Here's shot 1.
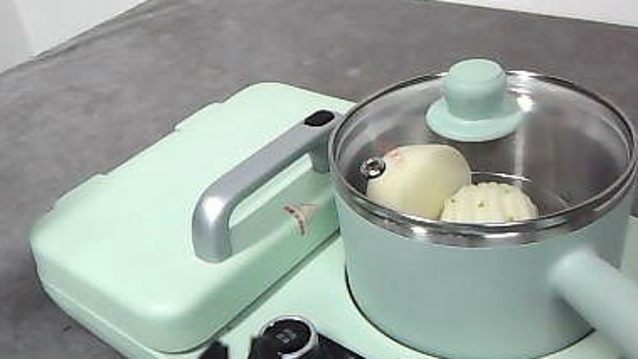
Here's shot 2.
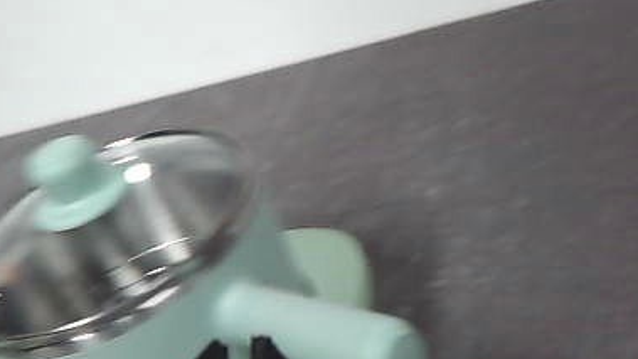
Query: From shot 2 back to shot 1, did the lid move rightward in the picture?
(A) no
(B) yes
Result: (B) yes
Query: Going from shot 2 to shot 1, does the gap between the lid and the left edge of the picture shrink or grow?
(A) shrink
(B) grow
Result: (B) grow
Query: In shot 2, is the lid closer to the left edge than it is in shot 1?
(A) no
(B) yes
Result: (B) yes
